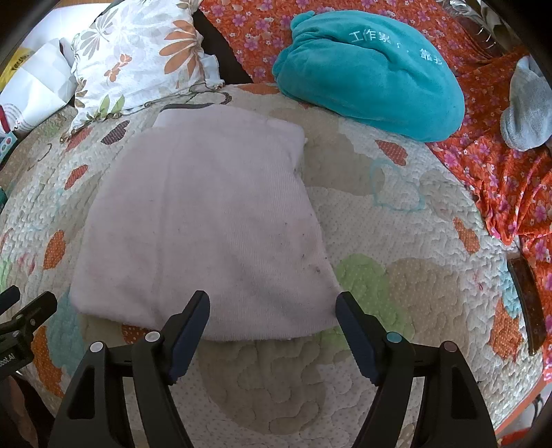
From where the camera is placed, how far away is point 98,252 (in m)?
0.129

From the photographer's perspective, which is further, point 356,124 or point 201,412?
point 356,124

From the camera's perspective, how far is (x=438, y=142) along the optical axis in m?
0.287

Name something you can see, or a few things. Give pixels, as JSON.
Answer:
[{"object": "floral pillow", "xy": [137, 58]}, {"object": "orange flowered sheet", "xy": [510, 179]}]

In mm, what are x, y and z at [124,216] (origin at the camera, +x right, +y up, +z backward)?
(-123, 17, -144)

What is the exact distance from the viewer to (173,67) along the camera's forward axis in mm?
303

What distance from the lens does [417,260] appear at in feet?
0.592

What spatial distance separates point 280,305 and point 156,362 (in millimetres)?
80

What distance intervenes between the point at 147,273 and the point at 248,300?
7.3cm

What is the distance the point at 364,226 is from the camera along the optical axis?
0.201 metres

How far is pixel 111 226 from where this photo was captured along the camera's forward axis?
0.139 meters

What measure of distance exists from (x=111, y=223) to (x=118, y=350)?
0.395ft

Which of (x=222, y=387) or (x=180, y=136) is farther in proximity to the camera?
(x=180, y=136)

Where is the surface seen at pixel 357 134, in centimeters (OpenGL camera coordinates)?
(13.3, 16.2, -28.6)

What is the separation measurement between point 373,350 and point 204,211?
0.456ft

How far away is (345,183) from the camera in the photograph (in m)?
0.231

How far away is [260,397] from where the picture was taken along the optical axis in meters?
0.114

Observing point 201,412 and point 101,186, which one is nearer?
point 201,412
